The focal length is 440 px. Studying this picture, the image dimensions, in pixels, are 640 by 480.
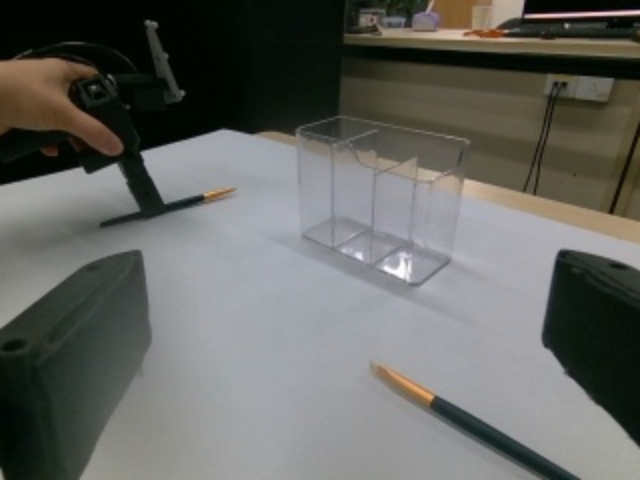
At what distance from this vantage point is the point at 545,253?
14.91 inches

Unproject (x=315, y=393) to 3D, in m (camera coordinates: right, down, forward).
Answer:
(-0.003, 0.088, 0.248)

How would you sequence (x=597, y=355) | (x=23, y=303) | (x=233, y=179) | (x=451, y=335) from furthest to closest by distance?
(x=233, y=179) > (x=23, y=303) > (x=451, y=335) > (x=597, y=355)

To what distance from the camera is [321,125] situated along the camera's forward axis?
38.0cm

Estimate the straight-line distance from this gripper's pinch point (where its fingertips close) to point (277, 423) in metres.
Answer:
0.15

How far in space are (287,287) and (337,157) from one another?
108 mm

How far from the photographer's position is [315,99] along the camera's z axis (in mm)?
1510

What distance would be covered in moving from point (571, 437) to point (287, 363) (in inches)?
6.15

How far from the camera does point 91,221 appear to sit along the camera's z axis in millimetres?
442

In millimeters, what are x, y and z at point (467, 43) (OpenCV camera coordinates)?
(459, -617, 1368)

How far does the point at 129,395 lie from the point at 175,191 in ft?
1.02

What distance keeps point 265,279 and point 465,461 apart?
195 mm

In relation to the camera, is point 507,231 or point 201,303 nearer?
point 201,303

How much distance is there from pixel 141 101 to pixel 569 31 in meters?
1.55

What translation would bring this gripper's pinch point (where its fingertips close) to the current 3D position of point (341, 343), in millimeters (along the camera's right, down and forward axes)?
(9, 59, 171)

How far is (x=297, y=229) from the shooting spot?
1.394 ft

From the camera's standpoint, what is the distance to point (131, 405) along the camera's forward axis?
24.0cm

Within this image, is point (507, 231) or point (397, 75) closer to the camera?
point (507, 231)

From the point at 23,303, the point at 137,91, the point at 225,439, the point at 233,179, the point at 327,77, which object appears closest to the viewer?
the point at 225,439

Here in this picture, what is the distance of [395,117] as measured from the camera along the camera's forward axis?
173.4cm

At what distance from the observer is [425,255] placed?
33.4 cm

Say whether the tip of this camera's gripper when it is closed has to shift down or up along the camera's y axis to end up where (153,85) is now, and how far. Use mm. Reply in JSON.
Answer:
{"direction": "up", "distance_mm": 152}

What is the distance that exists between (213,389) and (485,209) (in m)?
0.33

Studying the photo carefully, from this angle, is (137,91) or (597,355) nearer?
(597,355)

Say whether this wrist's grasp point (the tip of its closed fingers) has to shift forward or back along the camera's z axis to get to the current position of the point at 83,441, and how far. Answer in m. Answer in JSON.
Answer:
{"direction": "back", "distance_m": 0.049}

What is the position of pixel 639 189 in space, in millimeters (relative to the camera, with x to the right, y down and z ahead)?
(954, -153, 1323)

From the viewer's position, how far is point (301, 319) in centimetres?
30.6
